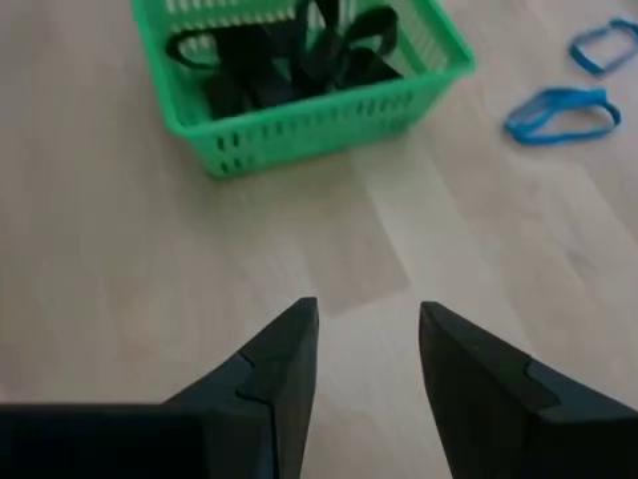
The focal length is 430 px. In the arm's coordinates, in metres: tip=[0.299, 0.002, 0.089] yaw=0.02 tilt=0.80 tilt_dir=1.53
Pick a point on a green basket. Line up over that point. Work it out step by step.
Green basket: pixel (257, 140)
Spot straight below the gripper: (341, 373)
Offset right in the image ≈ -0.043 m
Offset up in the image ≈ 0.100 m
Image right, in the arm's axes = (cos(yaw), sin(yaw)) = (cos(0.02), sin(0.02)) = (1.000, 0.020)
Image up, in the arm's axes = (-sin(yaw), cos(yaw)) = (-0.020, 1.000)
Move = offset right · image right + offset up · image up = -0.043 · (1.000, 0.020) + 0.100 · (-0.020, 1.000) = (-0.045, 0.099) m
Goal = tip + move = (0.299, 0.002) + (-0.045, 0.099) = (0.254, 0.101) m
Distance to move = √((-0.045)² + 0.099²) = 0.109 m
Lined up already (within 0.02 m)? 0.109 ≥ 0.02, so no
